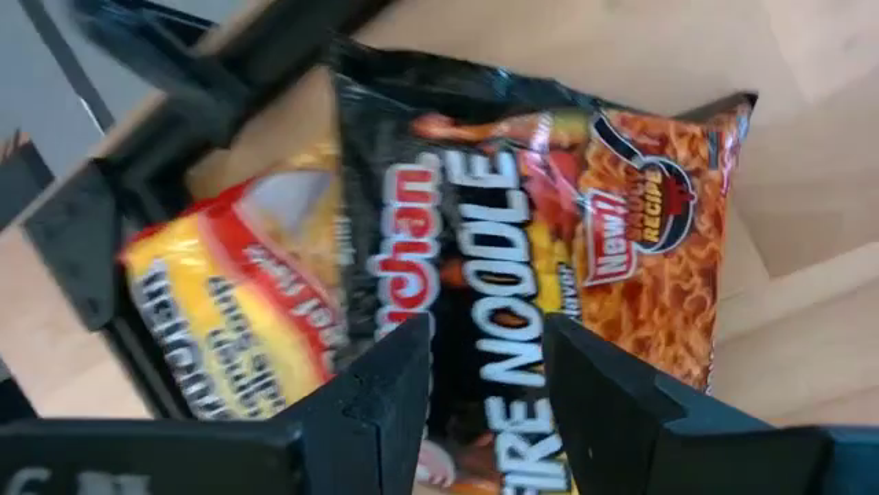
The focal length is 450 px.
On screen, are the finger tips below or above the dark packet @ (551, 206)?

below

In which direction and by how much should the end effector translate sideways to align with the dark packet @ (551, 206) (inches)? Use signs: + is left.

-0.7

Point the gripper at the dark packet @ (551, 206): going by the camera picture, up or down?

up

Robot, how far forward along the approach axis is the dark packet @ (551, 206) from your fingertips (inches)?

0.6

